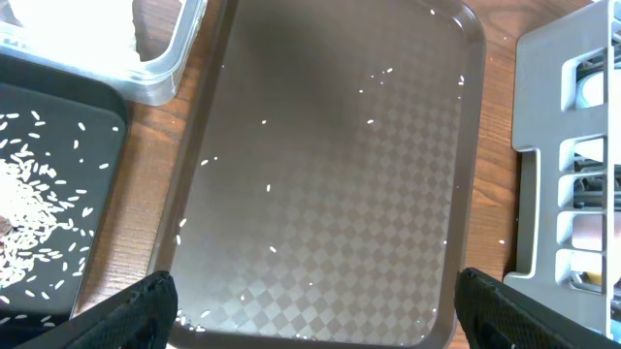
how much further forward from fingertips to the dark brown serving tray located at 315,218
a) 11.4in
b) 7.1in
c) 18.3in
b
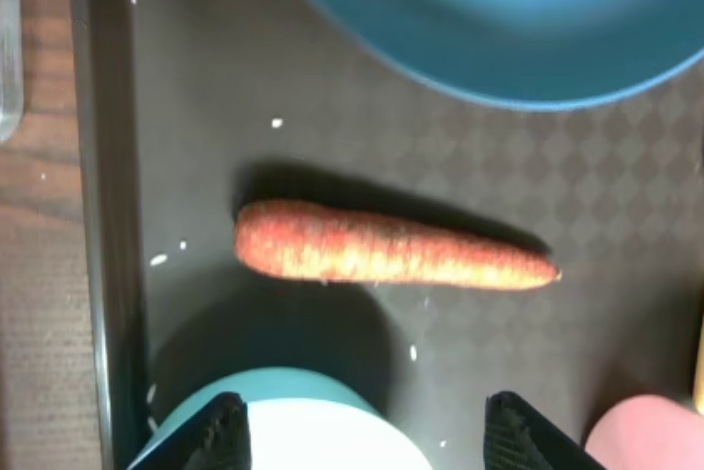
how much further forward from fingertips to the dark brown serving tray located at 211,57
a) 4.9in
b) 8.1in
a
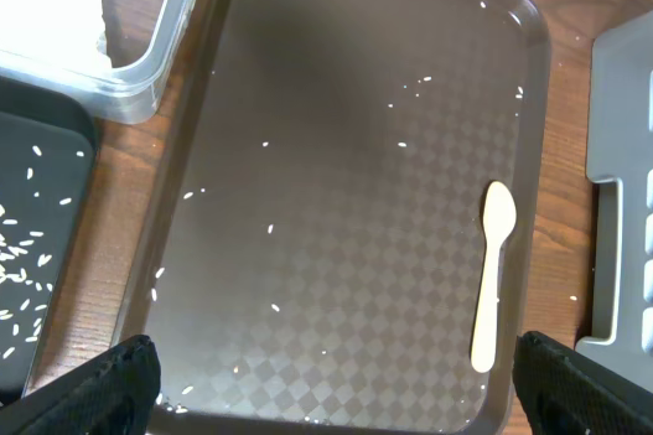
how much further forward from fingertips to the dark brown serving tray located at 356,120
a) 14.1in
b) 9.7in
b
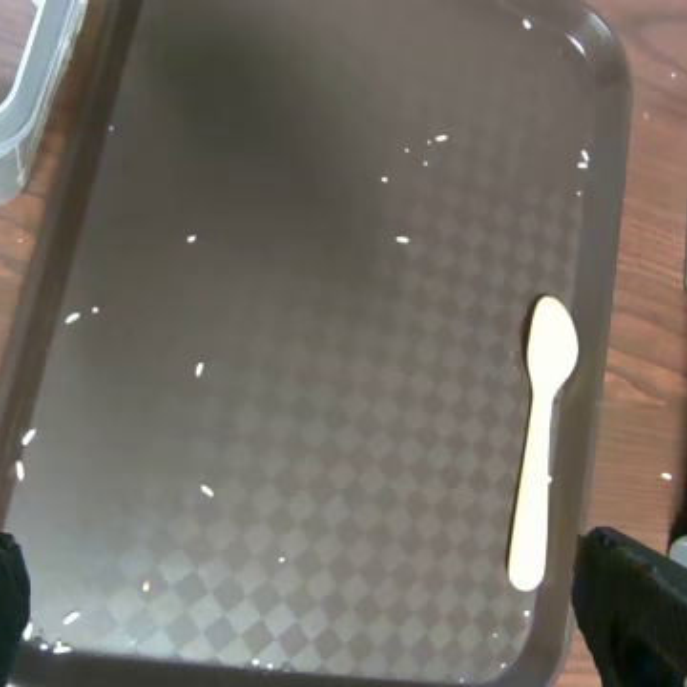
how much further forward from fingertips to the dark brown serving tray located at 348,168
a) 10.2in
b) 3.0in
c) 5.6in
a
